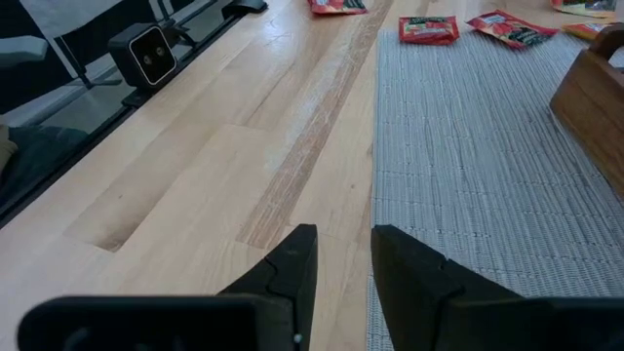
deeper object, the surface at [277, 22] vs the surface at [30, 197]	the surface at [277, 22]
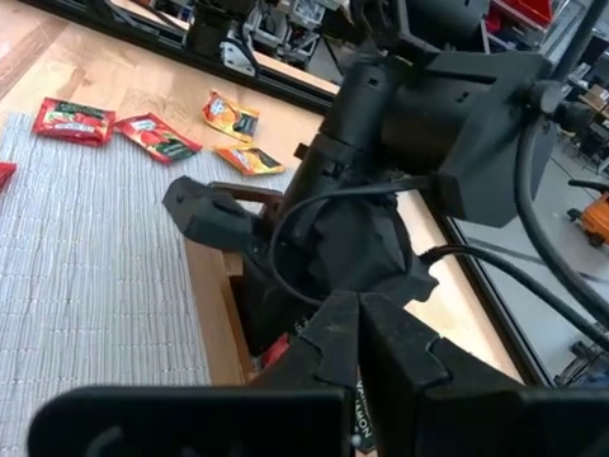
deeper object, the surface at [357, 161] vs the surface at [577, 239]	the surface at [577, 239]
